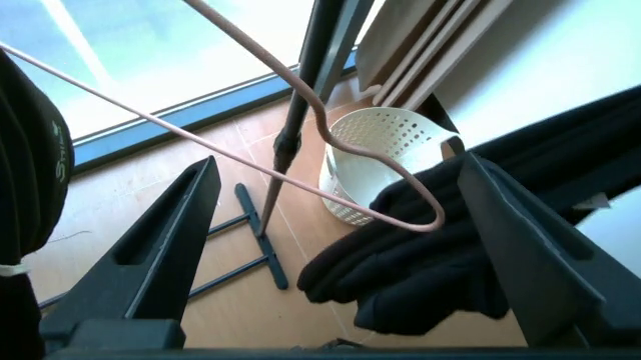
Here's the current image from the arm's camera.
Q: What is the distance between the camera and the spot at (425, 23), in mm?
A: 1021 mm
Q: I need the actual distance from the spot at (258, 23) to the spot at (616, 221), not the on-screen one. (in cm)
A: 133.5 cm
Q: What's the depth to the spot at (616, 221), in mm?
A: 1019 mm
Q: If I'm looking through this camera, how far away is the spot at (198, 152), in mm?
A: 1200 mm
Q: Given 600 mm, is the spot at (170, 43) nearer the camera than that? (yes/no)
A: no
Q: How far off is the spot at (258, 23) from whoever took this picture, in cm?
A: 112.5 cm
